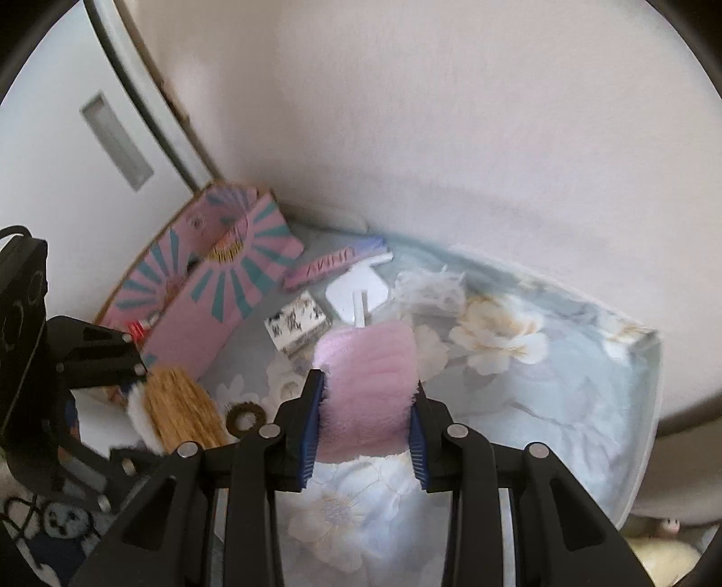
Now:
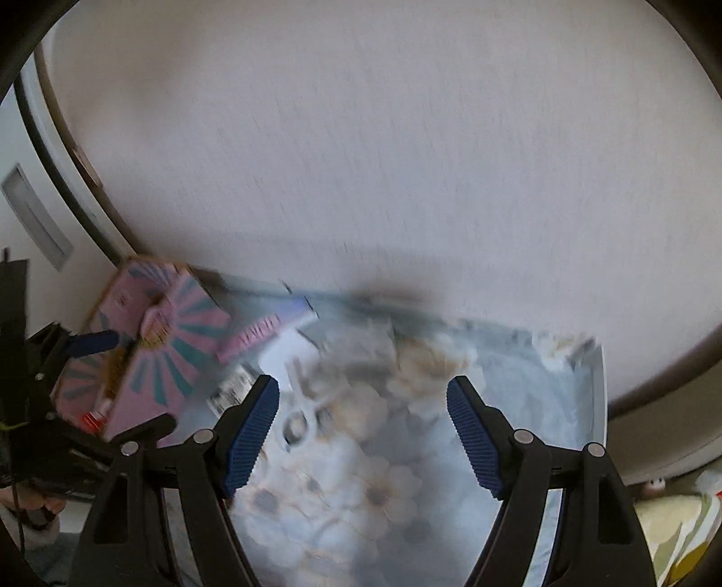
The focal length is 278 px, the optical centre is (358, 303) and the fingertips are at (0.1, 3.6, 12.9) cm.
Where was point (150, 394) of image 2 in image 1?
[207, 306]
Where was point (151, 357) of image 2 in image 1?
[217, 270]
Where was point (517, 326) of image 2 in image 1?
[586, 299]
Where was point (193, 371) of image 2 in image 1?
[256, 293]
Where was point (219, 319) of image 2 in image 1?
[293, 248]
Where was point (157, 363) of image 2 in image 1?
[221, 277]
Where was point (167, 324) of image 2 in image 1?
[240, 240]
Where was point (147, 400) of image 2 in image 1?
[203, 312]
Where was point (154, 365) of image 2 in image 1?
[218, 278]
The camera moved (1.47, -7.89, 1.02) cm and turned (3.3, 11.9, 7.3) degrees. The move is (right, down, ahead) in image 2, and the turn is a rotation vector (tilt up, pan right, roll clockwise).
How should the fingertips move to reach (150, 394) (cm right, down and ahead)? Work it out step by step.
Match in image 1: (207, 306)
Lens distortion: too large to triangulate
Estimated depth ≈ 23.6 cm
Right of the camera ≈ -23.6 cm
Down from the camera ≈ 10.3 cm
Offset = (right, down, depth) − fingertips = (-23.6, 10.3, 23.6) − (0.1, 3.6, 12.9) = (-23.7, 6.7, 10.7) cm
Between the fingers? no
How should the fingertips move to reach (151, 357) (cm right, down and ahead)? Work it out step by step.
Match in image 1: (217, 270)
Lens distortion: too large to triangulate
Estimated depth ≈ 23.9 cm
Right of the camera ≈ -22.8 cm
Down from the camera ≈ 5.9 cm
Offset = (right, down, depth) − fingertips = (-22.8, 5.9, 23.9) − (0.1, 3.6, 12.9) = (-22.9, 2.3, 11.0) cm
Between the fingers? no
